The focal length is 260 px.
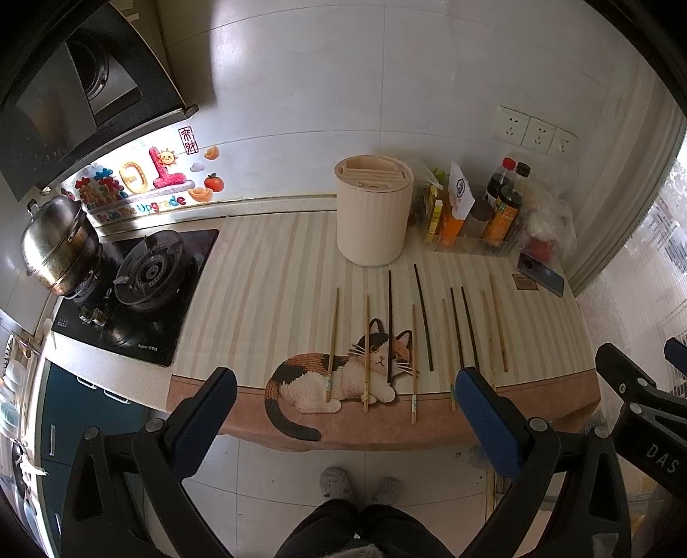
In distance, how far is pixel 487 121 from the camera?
42.9 cm

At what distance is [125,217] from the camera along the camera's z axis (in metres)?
0.651

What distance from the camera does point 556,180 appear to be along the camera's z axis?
1.645 feet

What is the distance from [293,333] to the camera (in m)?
0.486

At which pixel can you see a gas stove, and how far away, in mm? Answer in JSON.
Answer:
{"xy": [142, 283], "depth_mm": 512}

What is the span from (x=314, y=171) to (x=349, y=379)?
46.9 centimetres

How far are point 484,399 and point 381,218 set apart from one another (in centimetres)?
40.7

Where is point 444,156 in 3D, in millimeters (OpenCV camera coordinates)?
(230, -310, 525)

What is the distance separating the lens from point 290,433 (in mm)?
382

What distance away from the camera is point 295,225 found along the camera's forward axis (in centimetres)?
64.1

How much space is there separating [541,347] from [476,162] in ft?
1.490

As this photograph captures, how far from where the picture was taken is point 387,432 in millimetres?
381

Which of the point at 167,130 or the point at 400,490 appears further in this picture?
the point at 400,490

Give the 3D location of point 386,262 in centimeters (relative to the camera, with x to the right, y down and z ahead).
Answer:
(8.7, -5.9, 56.1)

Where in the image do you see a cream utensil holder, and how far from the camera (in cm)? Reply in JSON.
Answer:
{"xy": [372, 210], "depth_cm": 44.3}

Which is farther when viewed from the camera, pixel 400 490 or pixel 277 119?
pixel 400 490

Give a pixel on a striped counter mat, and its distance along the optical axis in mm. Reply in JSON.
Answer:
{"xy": [266, 275], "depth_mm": 560}

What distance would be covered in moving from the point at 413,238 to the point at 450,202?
130 millimetres

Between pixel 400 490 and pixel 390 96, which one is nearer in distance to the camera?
pixel 390 96

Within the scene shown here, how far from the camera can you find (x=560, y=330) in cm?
46.2
